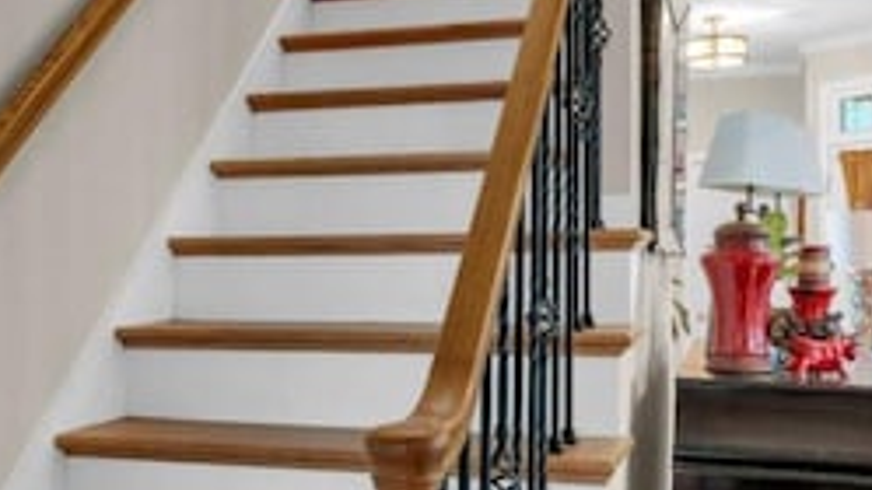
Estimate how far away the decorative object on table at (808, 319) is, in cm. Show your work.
Edge pixels: (805, 243), (839, 378)
Real size ≈ 39.4 cm
Size in pixels = √((839 - 805)² + (378 - 243)²) = 139 px
Focal length ≈ 1230 px
Distance from the camera = focal length · real size / size in pixels = 1230 · 39.4 / 139 = 348.6 cm
